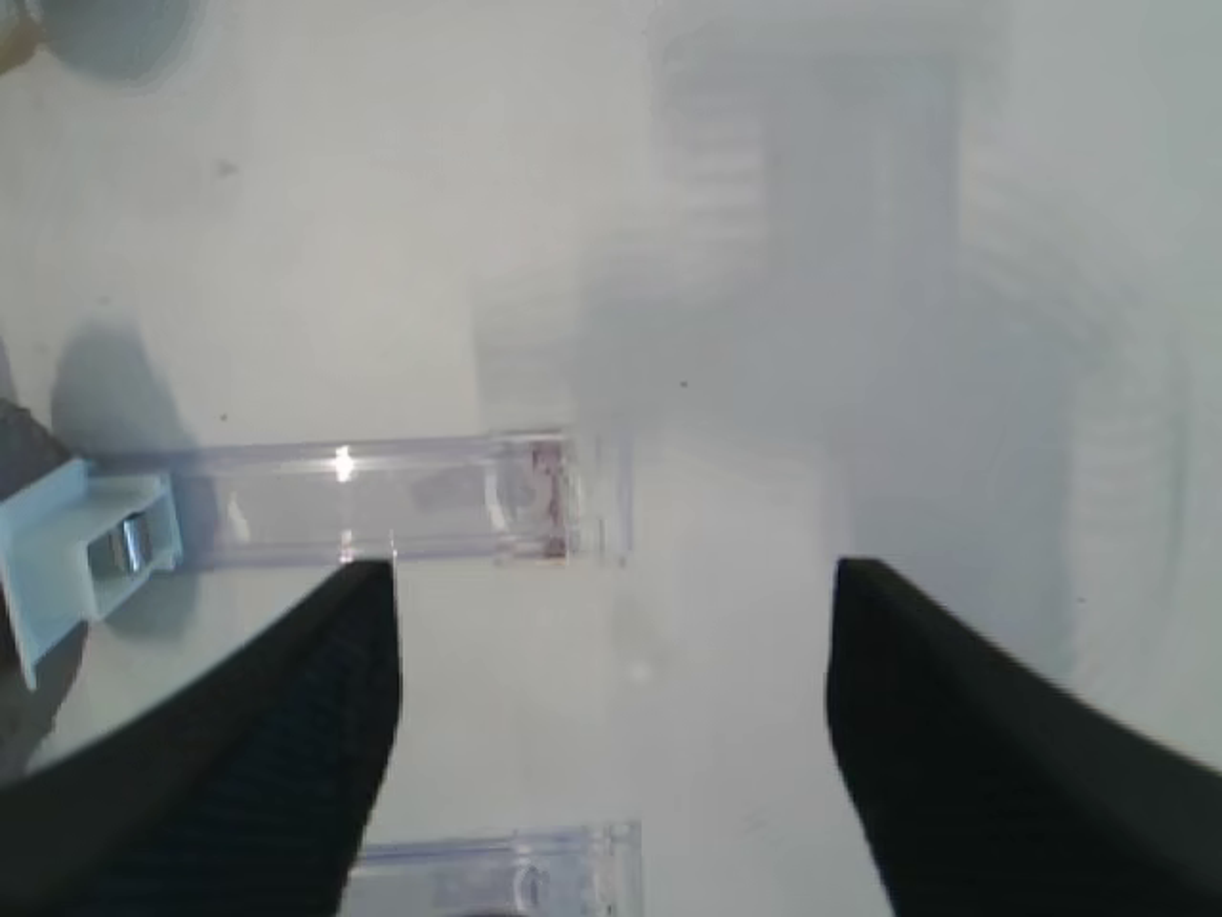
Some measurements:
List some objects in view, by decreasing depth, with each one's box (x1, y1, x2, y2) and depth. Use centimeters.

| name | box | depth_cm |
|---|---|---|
| clear plastic tube | [95, 432, 630, 569] | 25.3 |
| light blue plastic part | [0, 460, 181, 690] | 20.7 |

